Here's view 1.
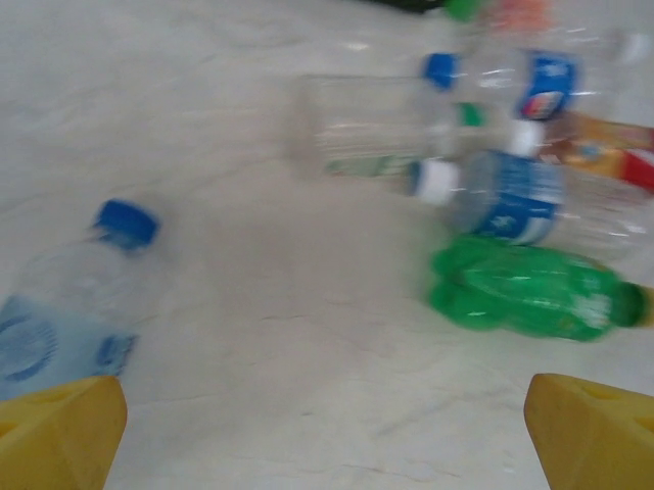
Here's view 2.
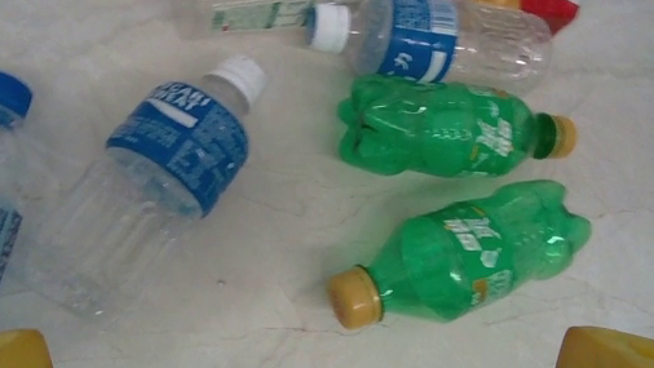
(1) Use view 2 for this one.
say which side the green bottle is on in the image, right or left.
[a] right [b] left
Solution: a
